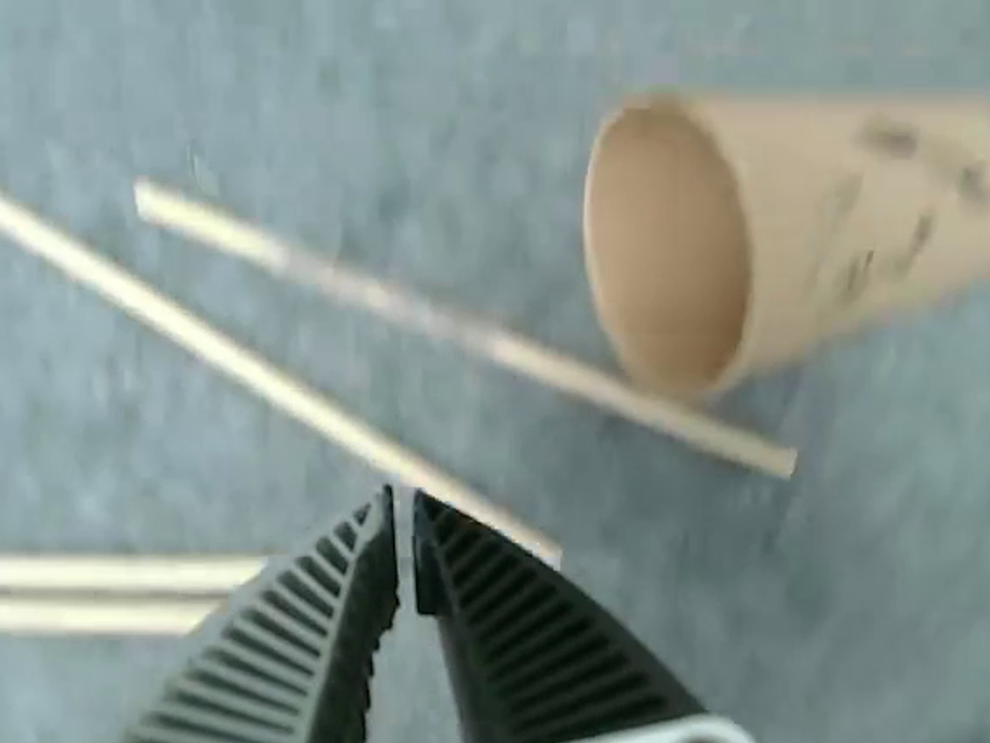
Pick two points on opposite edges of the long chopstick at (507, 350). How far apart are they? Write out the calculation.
Real size ≈ 20.8 cm
Edge pixels: (136, 196), (791, 469)
Size in the image = √((791 - 136)² + (469 - 196)²) = 710 px
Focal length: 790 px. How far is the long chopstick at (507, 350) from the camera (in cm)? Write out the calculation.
Distance = focal length · real size / size in the image = 790 · 20.8 / 710 = 23.1 cm
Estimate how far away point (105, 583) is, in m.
0.23
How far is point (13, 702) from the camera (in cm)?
23.3
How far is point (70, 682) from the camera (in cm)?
23.4
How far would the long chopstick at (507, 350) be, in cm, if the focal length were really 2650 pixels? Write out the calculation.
Distance = focal length · real size / size in the image = 2650 · 20.8 / 710 = 77.6 cm
